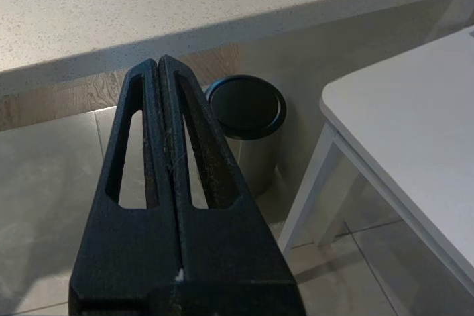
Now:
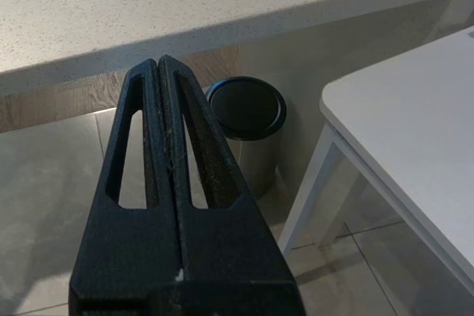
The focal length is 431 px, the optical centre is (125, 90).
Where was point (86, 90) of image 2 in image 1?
[85, 89]
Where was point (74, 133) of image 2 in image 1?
[73, 132]
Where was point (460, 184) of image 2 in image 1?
[461, 184]
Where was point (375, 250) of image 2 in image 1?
[375, 249]
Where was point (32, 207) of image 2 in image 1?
[31, 206]
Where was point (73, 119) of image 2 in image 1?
[72, 118]
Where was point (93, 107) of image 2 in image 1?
[92, 106]
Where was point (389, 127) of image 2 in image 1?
[389, 127]
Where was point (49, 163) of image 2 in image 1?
[48, 162]
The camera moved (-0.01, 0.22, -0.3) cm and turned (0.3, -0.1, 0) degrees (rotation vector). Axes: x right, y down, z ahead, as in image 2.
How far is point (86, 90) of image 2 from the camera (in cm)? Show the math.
Same point in image 1: (85, 89)
Lens distortion: small
Without the rotation = (85, 89) rotated by (-0.3, 0.1, 0) degrees = (86, 91)
Disparity in y = 91 - 90 = 1 px, too small to triangulate
Depth by eye ≈ 154.0 cm
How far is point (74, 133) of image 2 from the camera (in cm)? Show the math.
Same point in image 1: (73, 132)
Lens distortion: small
Without the rotation = (73, 132) rotated by (-0.3, 0.1, 0) degrees = (74, 134)
Disparity in y = 134 - 133 = 1 px, too small to triangulate
Depth by eye ≈ 142.0 cm
